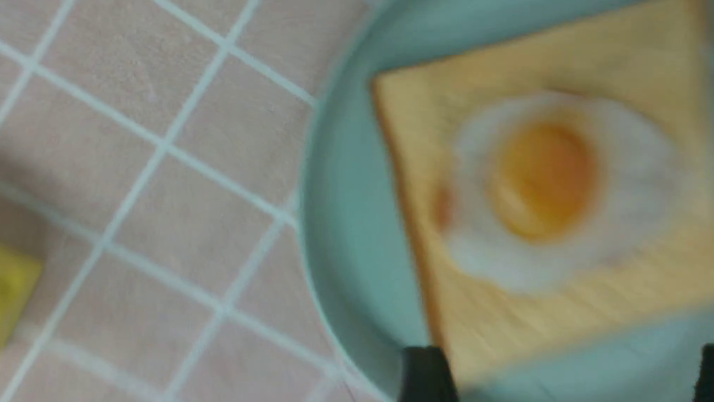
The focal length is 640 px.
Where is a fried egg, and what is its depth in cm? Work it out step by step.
Pixel: (565, 182)
Opposite edges: (452, 184), (674, 204)
Size in pixels = sqrt((674 - 452)^2 + (204 - 184)^2) = 223 px
Real size ≈ 8.3 cm
Distance = focal length * real size / size in pixels = 640 * 8.3 / 223 = 23.8 cm
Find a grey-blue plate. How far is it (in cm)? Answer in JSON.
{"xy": [575, 393], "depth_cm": 25.0}
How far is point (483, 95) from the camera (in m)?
0.22
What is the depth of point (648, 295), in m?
0.23
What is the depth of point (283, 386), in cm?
24.1
